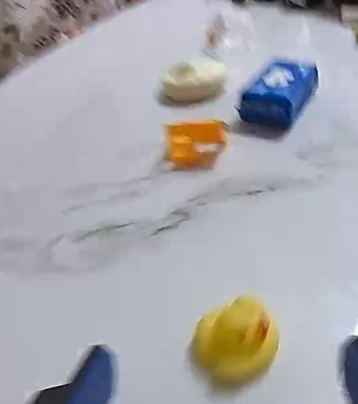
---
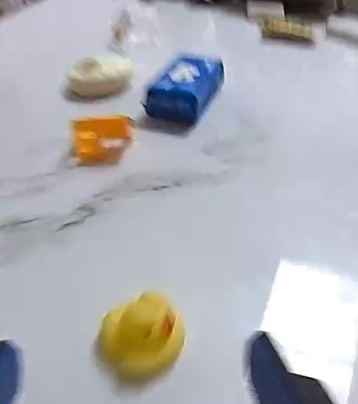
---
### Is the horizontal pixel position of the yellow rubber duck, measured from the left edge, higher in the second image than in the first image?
No

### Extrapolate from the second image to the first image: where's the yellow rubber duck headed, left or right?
Right

